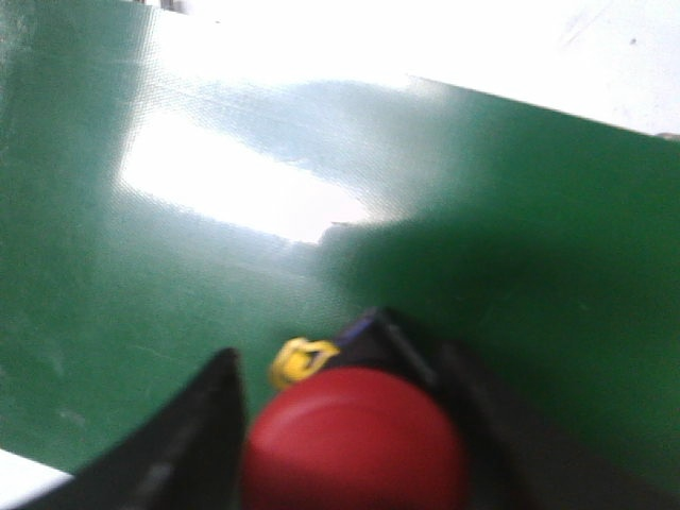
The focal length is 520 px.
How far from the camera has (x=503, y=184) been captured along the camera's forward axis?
0.514 feet

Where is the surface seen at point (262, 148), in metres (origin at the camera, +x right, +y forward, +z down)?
(-0.023, 0.163, -0.030)

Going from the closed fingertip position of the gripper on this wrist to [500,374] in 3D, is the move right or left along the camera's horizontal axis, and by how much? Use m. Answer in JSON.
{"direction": "right", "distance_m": 0.046}

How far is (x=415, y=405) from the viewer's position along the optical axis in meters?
0.085

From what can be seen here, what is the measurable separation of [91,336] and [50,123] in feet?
0.227

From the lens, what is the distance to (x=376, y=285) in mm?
160

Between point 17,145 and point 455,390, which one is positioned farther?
point 17,145

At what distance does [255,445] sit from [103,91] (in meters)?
0.132

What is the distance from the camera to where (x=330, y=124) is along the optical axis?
161 millimetres

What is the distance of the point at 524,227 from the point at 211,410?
0.356 ft

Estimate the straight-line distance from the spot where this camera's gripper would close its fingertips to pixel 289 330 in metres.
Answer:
0.049

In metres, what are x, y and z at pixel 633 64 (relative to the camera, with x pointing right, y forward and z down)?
(0.126, 0.223, -0.075)

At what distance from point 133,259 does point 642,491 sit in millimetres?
147

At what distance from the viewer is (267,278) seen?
16.3 cm

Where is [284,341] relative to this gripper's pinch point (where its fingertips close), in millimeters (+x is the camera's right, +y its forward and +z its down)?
(-19, 46, -1)

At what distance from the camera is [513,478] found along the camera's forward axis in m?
0.069

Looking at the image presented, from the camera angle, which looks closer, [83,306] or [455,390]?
[455,390]

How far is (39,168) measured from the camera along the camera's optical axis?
17.0 centimetres

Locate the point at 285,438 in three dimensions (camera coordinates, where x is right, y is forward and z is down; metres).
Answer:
(-0.008, 0.082, 0.030)

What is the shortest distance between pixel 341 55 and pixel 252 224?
5.9 centimetres

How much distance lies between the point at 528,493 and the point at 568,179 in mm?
113

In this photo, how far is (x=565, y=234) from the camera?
155 mm

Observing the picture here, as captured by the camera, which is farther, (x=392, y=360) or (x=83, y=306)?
(x=83, y=306)

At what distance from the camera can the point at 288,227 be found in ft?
0.532

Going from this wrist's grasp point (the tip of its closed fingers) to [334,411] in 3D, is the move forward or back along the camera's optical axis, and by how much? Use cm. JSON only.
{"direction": "back", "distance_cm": 3.3}
